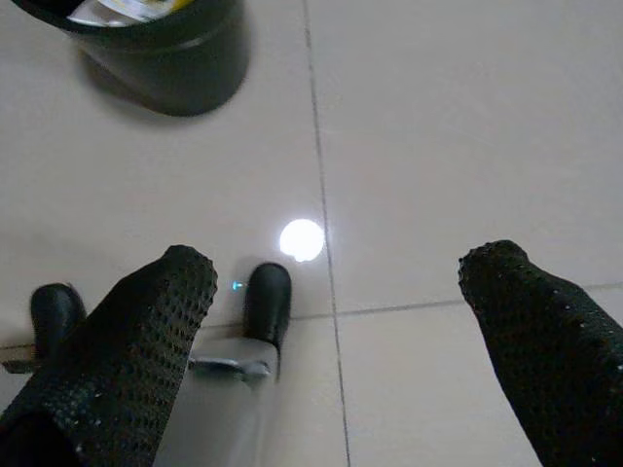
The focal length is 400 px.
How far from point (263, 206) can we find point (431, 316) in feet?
1.020

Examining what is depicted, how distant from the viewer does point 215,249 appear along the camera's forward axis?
607 millimetres

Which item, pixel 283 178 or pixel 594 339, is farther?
pixel 283 178

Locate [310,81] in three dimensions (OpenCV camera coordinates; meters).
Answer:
(-0.001, -0.239, 0.631)

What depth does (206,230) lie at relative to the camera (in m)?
0.608

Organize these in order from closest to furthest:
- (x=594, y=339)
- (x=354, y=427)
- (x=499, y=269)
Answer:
1. (x=594, y=339)
2. (x=499, y=269)
3. (x=354, y=427)

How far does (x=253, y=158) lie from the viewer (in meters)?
0.619

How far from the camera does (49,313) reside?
0.545 m

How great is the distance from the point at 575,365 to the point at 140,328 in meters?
0.072

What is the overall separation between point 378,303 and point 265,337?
0.607ft

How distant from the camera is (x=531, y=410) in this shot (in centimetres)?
7.4

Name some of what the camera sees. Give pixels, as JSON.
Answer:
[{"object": "bin", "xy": [157, 50]}]

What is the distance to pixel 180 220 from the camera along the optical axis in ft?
1.992

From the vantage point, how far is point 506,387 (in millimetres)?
84

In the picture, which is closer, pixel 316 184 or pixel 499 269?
pixel 499 269

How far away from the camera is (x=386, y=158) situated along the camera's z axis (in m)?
0.628

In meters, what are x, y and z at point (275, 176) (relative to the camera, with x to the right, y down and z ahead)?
(-0.054, -0.083, 0.619)

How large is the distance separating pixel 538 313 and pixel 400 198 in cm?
56.2
